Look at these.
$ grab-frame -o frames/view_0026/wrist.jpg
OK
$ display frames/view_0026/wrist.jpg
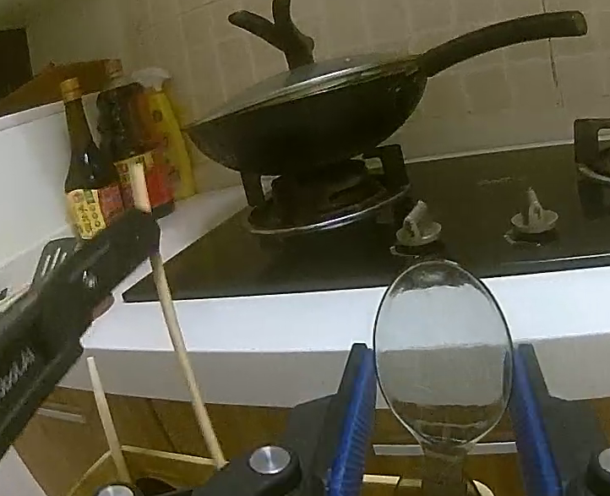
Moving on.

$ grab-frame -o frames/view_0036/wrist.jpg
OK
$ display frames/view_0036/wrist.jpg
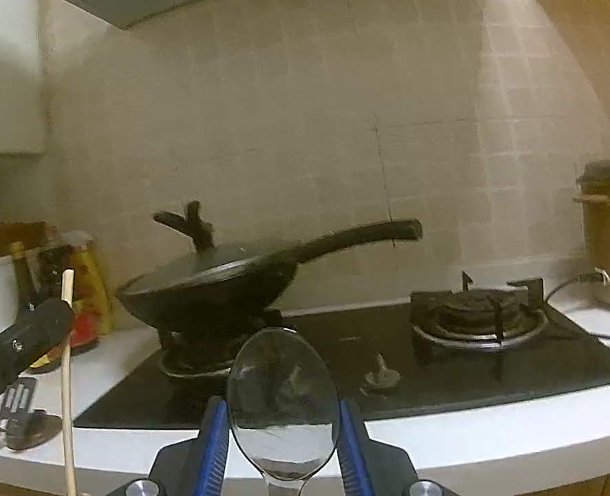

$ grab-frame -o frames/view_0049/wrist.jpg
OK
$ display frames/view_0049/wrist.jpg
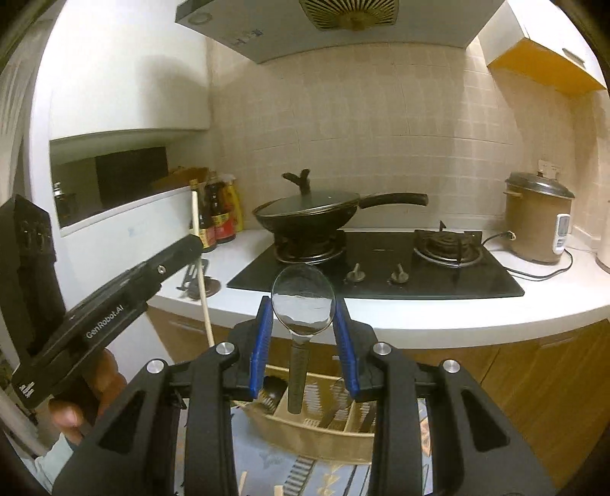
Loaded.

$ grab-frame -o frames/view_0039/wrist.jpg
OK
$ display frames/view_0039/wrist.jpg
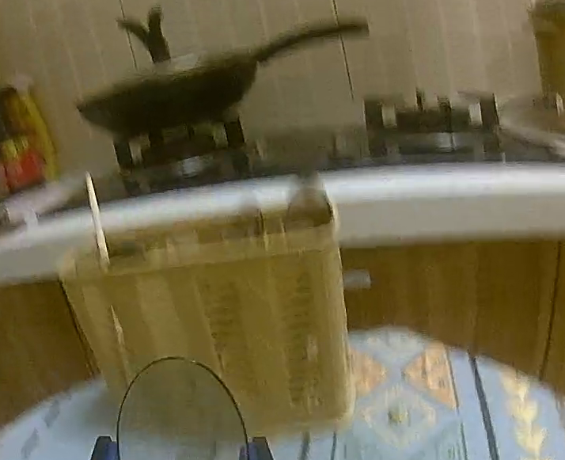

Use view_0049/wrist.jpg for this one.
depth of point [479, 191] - 70.6 cm
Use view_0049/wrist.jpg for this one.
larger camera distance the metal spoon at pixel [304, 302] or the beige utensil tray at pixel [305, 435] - the beige utensil tray
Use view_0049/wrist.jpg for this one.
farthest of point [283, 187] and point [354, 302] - point [283, 187]
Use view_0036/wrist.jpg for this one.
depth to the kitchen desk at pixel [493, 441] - 32.8 cm
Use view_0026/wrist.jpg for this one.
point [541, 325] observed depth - 28.5 cm
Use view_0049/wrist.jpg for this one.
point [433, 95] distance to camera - 63.4 cm
